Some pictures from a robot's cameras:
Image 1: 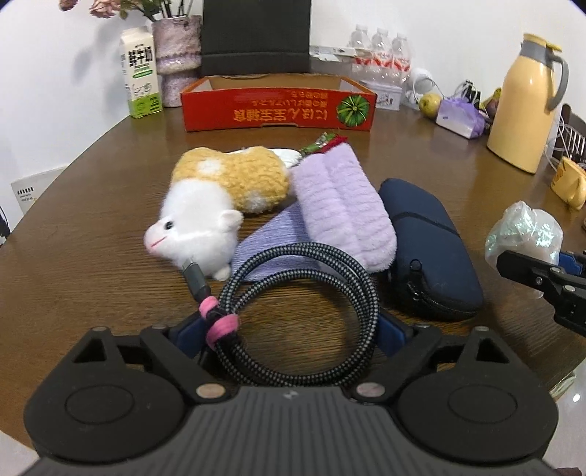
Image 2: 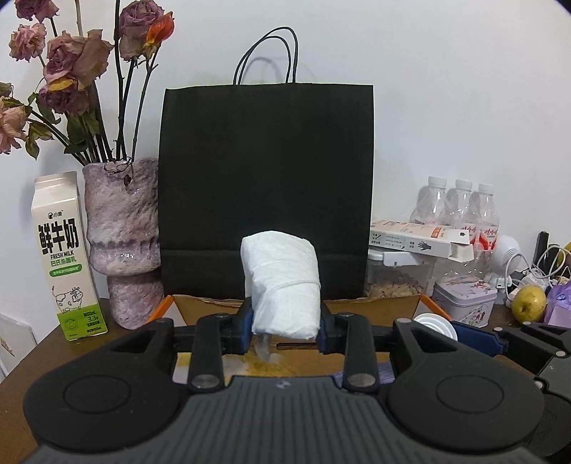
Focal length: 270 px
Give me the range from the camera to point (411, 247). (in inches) 12 inches
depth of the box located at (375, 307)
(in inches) 12 inches
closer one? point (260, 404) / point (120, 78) point (260, 404)
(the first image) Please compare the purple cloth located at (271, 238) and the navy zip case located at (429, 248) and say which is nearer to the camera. the navy zip case
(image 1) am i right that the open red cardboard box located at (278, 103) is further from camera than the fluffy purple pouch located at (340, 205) yes
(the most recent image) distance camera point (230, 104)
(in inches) 11 inches
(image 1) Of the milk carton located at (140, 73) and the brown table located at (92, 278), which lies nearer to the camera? the brown table
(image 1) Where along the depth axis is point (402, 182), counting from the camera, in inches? 9 inches
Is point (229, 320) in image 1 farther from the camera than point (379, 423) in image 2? yes
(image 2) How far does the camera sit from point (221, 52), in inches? 14 inches
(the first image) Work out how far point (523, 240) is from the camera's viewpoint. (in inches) 5 inches
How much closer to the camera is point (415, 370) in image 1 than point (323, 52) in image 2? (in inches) 11 inches
